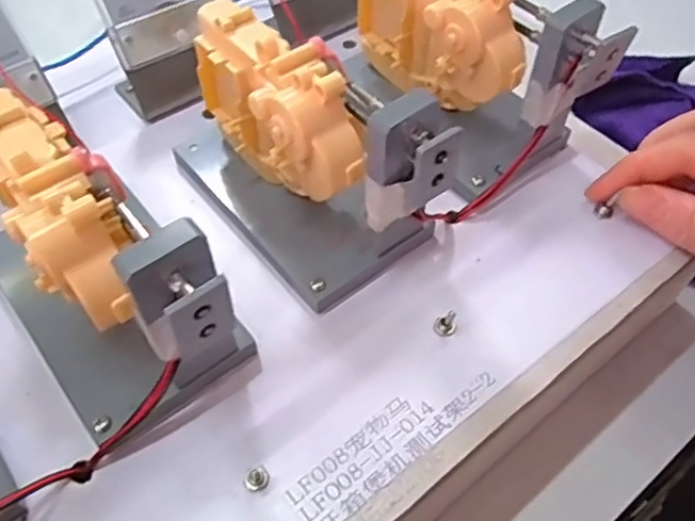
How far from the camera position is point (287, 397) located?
0.814 feet

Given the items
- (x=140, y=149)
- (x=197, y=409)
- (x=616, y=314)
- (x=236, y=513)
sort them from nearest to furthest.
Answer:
(x=236, y=513), (x=197, y=409), (x=616, y=314), (x=140, y=149)

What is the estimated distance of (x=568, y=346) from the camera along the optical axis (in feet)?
0.867

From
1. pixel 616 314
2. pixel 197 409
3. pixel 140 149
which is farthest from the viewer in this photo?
pixel 140 149

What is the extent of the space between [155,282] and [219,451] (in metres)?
0.078

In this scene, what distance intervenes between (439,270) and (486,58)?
3.77 inches

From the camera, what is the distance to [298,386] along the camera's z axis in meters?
0.251

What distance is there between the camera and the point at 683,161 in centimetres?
28.4

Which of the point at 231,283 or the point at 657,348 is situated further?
the point at 657,348

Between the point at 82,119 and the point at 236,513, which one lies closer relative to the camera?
the point at 236,513

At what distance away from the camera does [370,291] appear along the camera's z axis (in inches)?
11.04

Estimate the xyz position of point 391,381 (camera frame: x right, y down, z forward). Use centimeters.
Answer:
(1.8, 4.8, 25.4)

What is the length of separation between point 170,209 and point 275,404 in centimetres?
11.7

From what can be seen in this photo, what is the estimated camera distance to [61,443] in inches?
9.19

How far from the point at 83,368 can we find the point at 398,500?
5.08 inches

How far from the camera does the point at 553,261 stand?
0.289m

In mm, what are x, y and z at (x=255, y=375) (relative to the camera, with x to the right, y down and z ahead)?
(-37, 46, 254)

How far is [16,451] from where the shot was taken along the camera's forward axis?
0.768ft

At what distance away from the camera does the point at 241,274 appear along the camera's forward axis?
0.933 feet

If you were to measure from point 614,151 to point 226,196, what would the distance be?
0.202 m

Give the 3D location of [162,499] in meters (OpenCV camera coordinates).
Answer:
(-0.066, 0.085, 0.225)

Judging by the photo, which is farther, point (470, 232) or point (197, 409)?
point (470, 232)

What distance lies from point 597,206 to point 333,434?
0.553 ft
